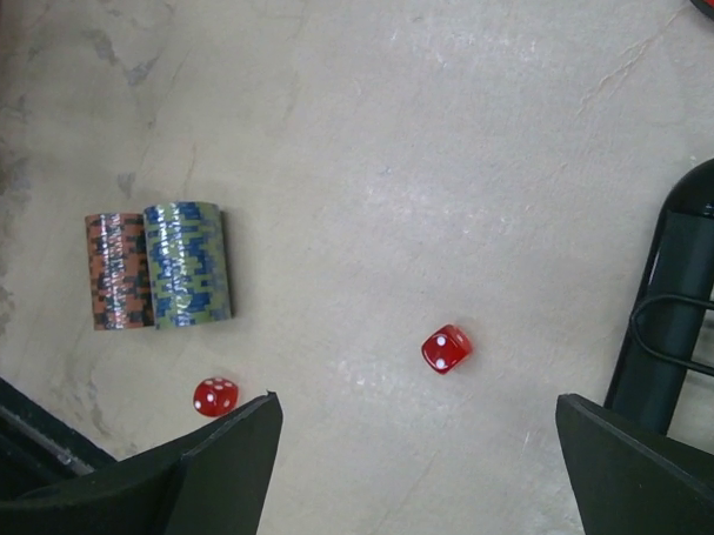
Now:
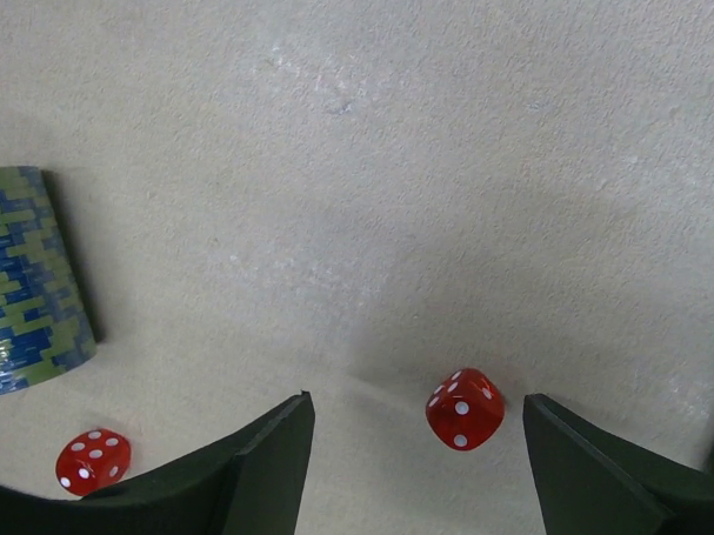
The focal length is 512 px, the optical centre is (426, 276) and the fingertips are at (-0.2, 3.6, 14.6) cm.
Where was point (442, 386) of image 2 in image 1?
[432, 335]
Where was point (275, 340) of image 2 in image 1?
[337, 312]
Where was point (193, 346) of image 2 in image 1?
[287, 317]
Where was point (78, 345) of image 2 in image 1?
[223, 308]
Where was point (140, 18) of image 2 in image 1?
[285, 129]
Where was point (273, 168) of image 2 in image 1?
[346, 205]
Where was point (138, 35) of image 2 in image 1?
[282, 137]
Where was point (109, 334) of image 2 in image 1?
[239, 310]
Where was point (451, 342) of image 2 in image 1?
[441, 310]
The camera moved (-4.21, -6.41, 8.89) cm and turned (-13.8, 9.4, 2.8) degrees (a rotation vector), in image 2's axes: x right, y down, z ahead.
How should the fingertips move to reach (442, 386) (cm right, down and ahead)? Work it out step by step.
In image 1: (432, 335)
Lens distortion: small
Without the rotation = (432, 335) rotated by (13.8, -9.4, -2.8) degrees = (347, 213)
Disparity in y = 213 − 386 = -173 px
Pixels from centre = 213 − 276 = -63 px
Depth = (focal length × move down − pixels from centre × move ahead) ÷ disparity = (512 × (-6.41) − (-63) × 8.89) ÷ (-173) = (-3281.92 − (-560.07)) ÷ (-173) = -2721.85 ÷ (-173) = 15.7 cm
Right of the camera = (x − centre x) × depth ÷ focal length = (442 − 426) × 15.7 ÷ 512 = 0.5 cm
Down from the camera = (y − centre y) × depth ÷ focal length = (386 − 276) × 15.7 ÷ 512 = 3.4 cm
Offset = (right, down, depth) − fingertips = (0.5, 3.4, 15.7) − (-0.2, 3.6, 14.6) = (0.7, -0.2, 1.1) cm
If I closed now, would that point be between the fingertips? maybe
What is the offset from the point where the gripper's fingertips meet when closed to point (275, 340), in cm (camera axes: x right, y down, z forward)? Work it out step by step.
In image 1: (337, 312)
Lens distortion: small
Without the rotation = (337, 312) rotated by (13.8, -9.4, -2.8) degrees = (244, 193)
Disparity in y = 193 − 340 = -147 px
Pixels from centre = 193 − 276 = -83 px
Depth = (focal length × move down − pixels from centre × move ahead) ÷ disparity = (512 × (-6.41) − (-83) × 8.89) ÷ (-147) = (-3281.92 − (-737.87)) ÷ (-147) = -2544.05 ÷ (-147) = 17.3 cm
Right of the camera = (x − centre x) × depth ÷ focal length = (275 − 426) × 17.3 ÷ 512 = -5.1 cm
Down from the camera = (y − centre y) × depth ÷ focal length = (340 − 276) × 17.3 ÷ 512 = 2.2 cm
Offset = (right, down, depth) − fingertips = (-5.1, 2.2, 17.3) − (-0.2, 3.6, 14.6) = (-4.9, -1.4, 2.7) cm
If I closed now, would that point be between the fingertips? no
